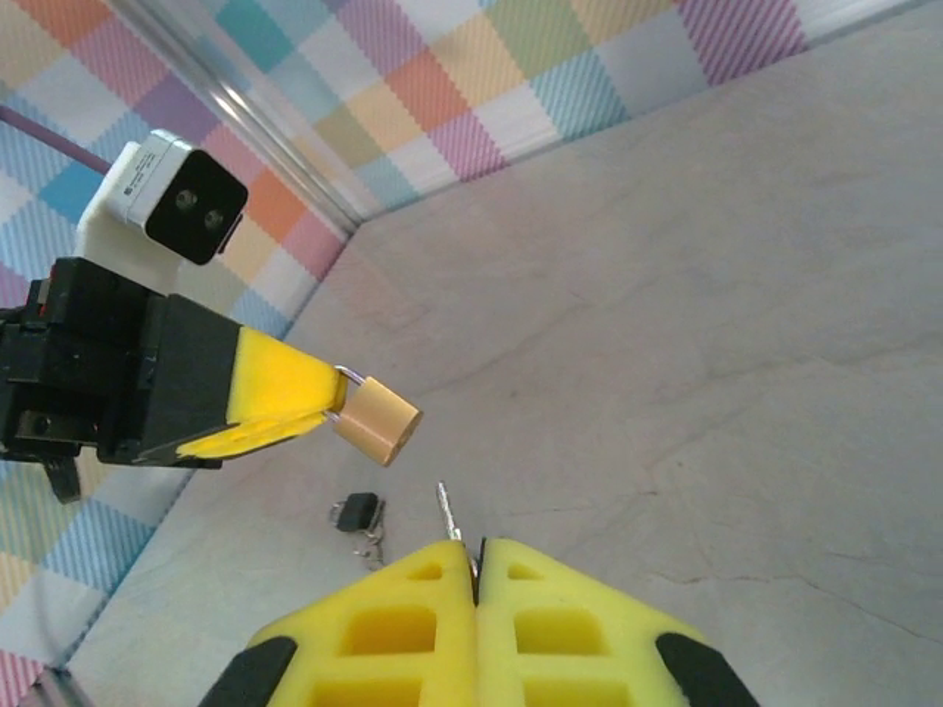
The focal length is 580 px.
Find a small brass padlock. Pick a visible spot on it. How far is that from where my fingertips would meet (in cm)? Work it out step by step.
Where the fingertips would meet: at (473, 573), depth ≈ 9.3 cm
Small brass padlock: at (383, 420), depth ≈ 20.6 cm
Ahead = object depth - fingertip depth = 20.6 - 9.3 = 11.3 cm
Right of the fingertips ≈ -3.0 cm
Down from the fingertips ≈ -1.2 cm
Straight-line distance = sqrt(ahead^2 + right^2 + down^2) = sqrt(11.3^2 + (-3.0)^2 + (-1.2)^2) = 11.8 cm
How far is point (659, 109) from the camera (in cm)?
58.8
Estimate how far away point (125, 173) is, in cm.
22.0
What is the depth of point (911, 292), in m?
0.304
